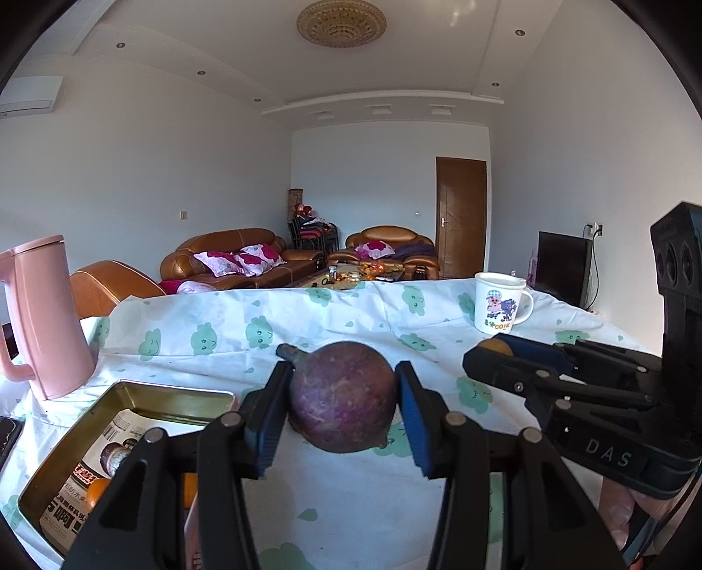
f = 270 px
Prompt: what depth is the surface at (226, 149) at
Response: 2920 millimeters, roughly.

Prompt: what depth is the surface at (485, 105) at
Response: 2735 millimeters, roughly.

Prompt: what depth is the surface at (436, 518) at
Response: 131 millimeters, roughly.

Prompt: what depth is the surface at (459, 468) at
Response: 56 millimeters, roughly.

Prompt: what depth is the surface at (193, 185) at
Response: 2543 millimeters, roughly.

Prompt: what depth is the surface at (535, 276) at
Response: 1876 millimeters, roughly.

